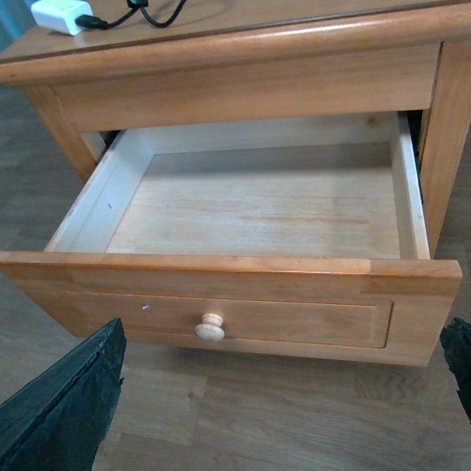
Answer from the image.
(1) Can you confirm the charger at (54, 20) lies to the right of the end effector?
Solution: No.
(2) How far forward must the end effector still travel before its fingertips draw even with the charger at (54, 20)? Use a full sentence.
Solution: Looking down the gripper's axis, the fingertips are behind the charger at (54, 20) by 370mm.
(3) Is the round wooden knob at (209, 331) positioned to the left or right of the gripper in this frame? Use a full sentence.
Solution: For alignment with the round wooden knob at (209, 331), the direction of travel is left.
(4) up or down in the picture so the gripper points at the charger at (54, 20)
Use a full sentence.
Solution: Judging by the wrist camera, the tool tip reaches alignment with the charger at (54, 20) by moving up.
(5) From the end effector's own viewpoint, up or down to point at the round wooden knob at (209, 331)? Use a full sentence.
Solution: Per the wrist feed, pointing the jaws at the round wooden knob at (209, 331) needs a move down.
